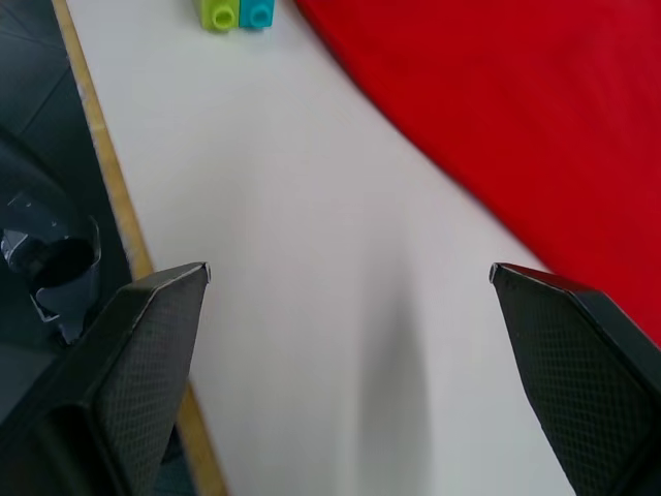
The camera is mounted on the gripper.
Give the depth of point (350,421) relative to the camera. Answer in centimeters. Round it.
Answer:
Approximately 11 centimeters.
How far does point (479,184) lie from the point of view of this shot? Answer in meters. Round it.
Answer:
Approximately 0.18 meters.
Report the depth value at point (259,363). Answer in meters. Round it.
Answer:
Approximately 0.11 meters.
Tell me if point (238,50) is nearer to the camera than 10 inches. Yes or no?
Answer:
Yes.
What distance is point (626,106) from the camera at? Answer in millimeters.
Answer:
Approximately 221 millimeters.
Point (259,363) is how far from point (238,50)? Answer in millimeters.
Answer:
Approximately 139 millimeters.
